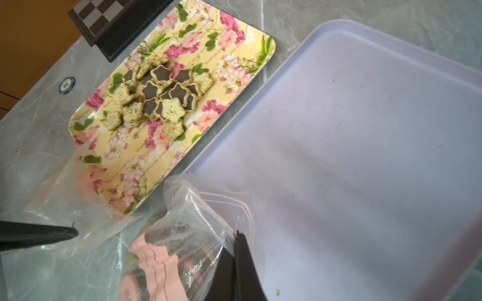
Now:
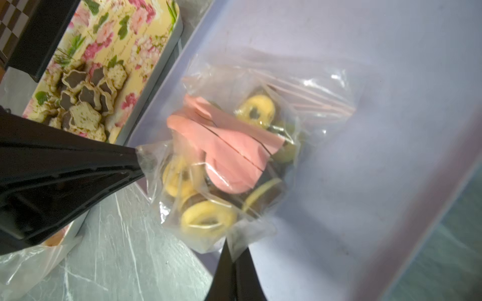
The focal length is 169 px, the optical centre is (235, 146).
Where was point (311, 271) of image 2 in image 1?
[371, 290]
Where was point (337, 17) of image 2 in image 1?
[412, 92]
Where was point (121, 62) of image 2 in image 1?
[206, 70]
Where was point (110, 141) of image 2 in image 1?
[186, 136]
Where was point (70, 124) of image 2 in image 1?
[154, 112]
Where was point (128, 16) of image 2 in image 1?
[217, 33]
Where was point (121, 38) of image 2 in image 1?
[208, 49]
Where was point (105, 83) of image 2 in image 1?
[193, 85]
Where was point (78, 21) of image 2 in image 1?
[167, 22]
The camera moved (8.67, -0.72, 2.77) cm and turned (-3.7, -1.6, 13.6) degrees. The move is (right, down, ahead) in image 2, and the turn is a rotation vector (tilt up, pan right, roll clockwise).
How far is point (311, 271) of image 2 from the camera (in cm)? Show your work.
Match in image 1: (371, 290)
Lens distortion: small, but non-square pixels can throw off triangulation
Estimated depth ≈ 11.4 cm
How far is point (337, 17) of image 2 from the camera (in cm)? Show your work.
Match in image 1: (412, 92)
Lens distortion: small, but non-square pixels can throw off triangulation
Estimated depth ≈ 13.7 cm
